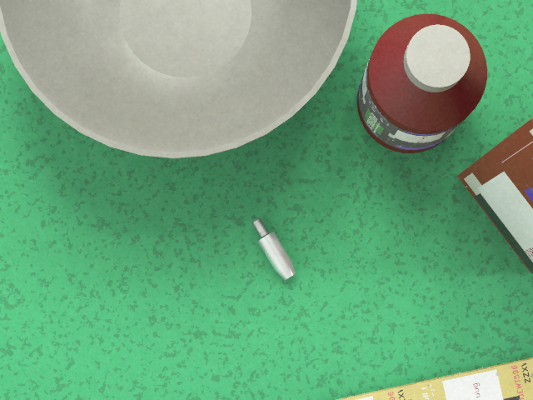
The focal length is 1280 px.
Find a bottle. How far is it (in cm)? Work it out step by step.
Position in the image: (420, 82)
Endpoints: (377, 42), (460, 122)
Span in the image = sqrt((460 - 377)^2 + (122 - 42)^2) = 115 px
Real span ≈ 5.8 cm
Distance from the camera = focal length * real span / span in the image = 1280 * 5.8 / 115 = 64.6 cm
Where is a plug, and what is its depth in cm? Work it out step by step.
Position in the image: (274, 251)
Endpoints: (256, 220), (290, 277)
Span in the image = sqrt((290 - 256)^2 + (277 - 220)^2) = 66 px
Real span ≈ 3.7 cm
Distance from the camera = focal length * real span / span in the image = 1280 * 3.7 / 66 = 71.8 cm
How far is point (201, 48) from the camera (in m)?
0.727
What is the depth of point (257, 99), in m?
0.704
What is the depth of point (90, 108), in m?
0.689
